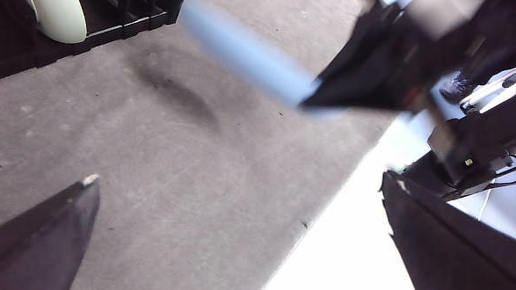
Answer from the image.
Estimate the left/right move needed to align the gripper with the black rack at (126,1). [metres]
left 0.147 metres
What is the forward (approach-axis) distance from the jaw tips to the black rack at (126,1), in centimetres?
approx. 40.7 centimetres
